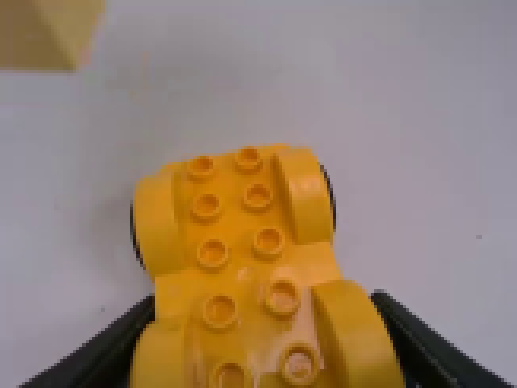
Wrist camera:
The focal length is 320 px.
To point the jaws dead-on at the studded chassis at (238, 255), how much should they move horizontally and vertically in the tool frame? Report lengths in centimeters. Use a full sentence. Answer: To point right at the studded chassis at (238, 255), I need to shift 0.8cm left and 2.0cm up.
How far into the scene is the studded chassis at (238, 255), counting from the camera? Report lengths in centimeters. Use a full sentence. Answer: From the lens, the studded chassis at (238, 255) is about 8.8cm away.
